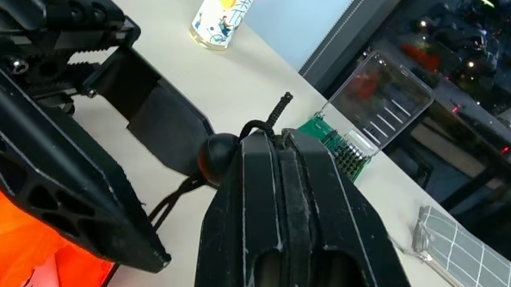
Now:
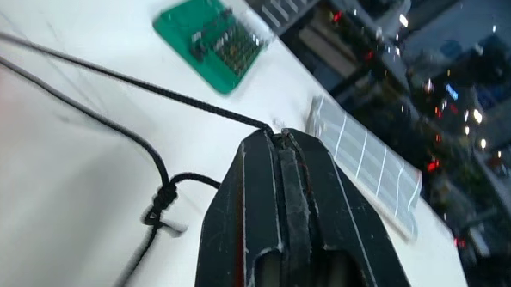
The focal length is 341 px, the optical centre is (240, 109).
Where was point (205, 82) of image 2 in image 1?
hidden
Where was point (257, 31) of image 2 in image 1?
[360, 148]
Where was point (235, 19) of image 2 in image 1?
[340, 139]
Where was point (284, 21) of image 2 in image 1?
[384, 138]
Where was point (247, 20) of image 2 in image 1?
[350, 139]
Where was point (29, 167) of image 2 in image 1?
hidden
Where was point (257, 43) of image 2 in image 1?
[360, 157]
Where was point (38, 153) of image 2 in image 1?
hidden
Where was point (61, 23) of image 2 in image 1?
hidden
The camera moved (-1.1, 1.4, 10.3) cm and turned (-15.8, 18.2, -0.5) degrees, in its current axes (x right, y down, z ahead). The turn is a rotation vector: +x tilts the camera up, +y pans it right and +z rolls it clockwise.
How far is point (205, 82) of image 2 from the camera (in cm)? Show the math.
Same point in image 1: hidden, so can't triangulate
Estimated depth ≈ 34.4 cm
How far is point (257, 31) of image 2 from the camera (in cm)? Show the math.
Same point in image 1: (360, 148)
Lens distortion: small
Without the rotation = (360, 148) rotated by (15.8, -18.2, 0.5) degrees = (247, 54)
Shift in y = 54 - 31 = 23 px
Pixels from centre = 54 - 109 = -55 px
Depth = (focal length · move down - pixels from centre · move ahead) / shift = (341 · 1.4 - (-55) · 10.3) / 23 = (477.4 - (-566.5)) / 23 = 1043.9 / 23 = 45.4 cm
